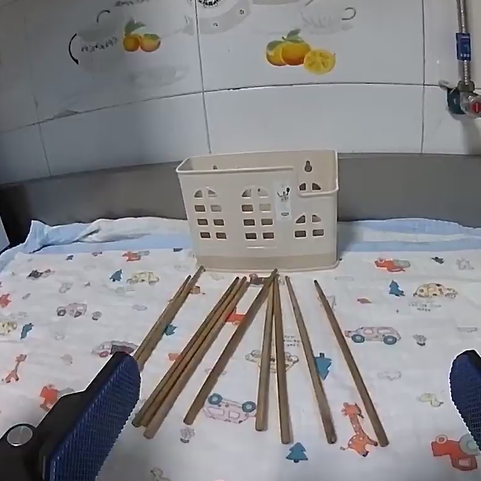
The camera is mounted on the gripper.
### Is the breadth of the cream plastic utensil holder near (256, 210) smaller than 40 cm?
Yep.

